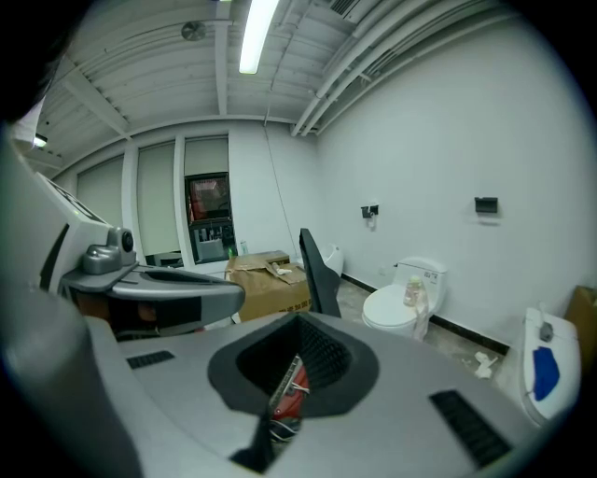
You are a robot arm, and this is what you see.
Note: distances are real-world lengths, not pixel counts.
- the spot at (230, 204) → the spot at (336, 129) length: 1.95 m.
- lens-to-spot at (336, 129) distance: 1.73 m.
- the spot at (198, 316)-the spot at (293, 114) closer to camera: The spot at (198, 316).
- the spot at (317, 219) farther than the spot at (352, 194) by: 0.65 m.
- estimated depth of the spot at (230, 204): 1.96 m.
